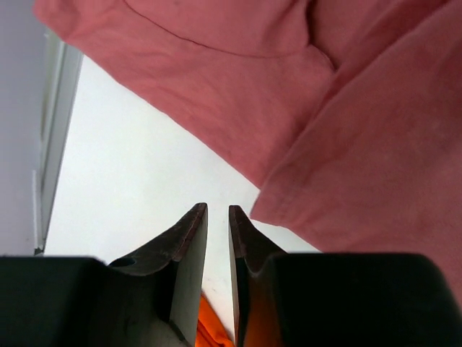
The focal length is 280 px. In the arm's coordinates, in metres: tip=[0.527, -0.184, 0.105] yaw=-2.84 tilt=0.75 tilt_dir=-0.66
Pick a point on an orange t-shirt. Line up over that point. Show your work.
Orange t-shirt: at (213, 325)
Where the gripper would land: (268, 175)
Gap right in the picture: about -0.056 m
Gap up in the picture: about -0.174 m
Picture right, in the arm's axes = (cos(yaw), sin(yaw)) = (cos(-2.84), sin(-2.84)) = (-0.955, -0.297)
Picture up, in the arm's axes = (-sin(yaw), cos(yaw)) = (0.297, -0.955)
Move = gap right * picture right + gap up * picture up = -0.056 * (-0.955, -0.297) + (-0.174) * (0.297, -0.955) = (0.002, 0.183) m
New position = tip + move = (0.527, -0.184) + (0.002, 0.183) = (0.529, -0.001) m
Length of the move = sqrt(0.002^2 + 0.183^2) = 0.183 m
Lined up to begin with (within 0.02 m)? 0.183 >= 0.02, so no
